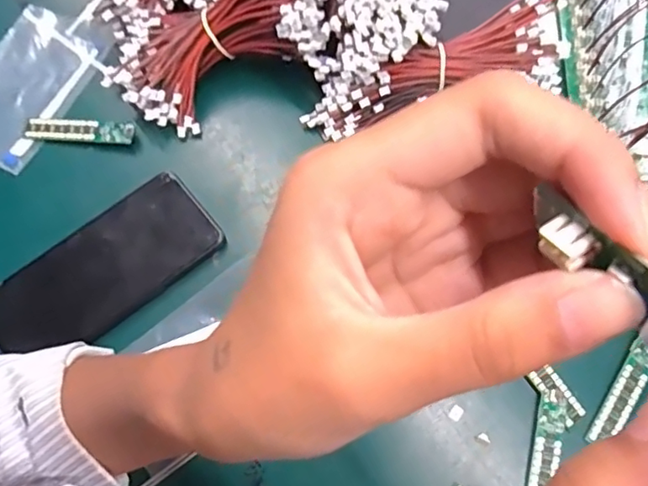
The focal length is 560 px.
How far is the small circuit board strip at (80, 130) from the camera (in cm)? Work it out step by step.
Opposite edges: (25, 128), (136, 135)
Physical size: about 8.3 cm
Size in the image = sqrt((136 - 25)^2 + (135 - 128)^2) = 111 px
Depth = focal length * physical size / size in the image = 560 * 8.3 / 111 = 41.9 cm
